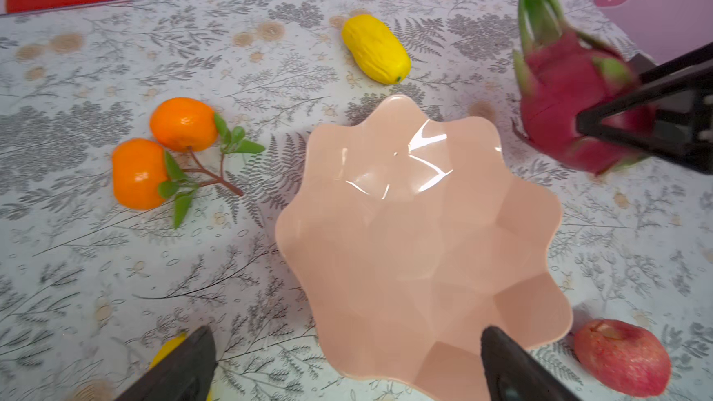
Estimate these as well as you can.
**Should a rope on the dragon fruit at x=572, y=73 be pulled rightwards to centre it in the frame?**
no

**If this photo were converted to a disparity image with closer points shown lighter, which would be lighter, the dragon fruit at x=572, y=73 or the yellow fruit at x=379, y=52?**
the dragon fruit

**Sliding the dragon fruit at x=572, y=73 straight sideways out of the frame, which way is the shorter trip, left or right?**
right

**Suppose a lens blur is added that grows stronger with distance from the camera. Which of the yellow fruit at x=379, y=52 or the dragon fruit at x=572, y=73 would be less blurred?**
the dragon fruit

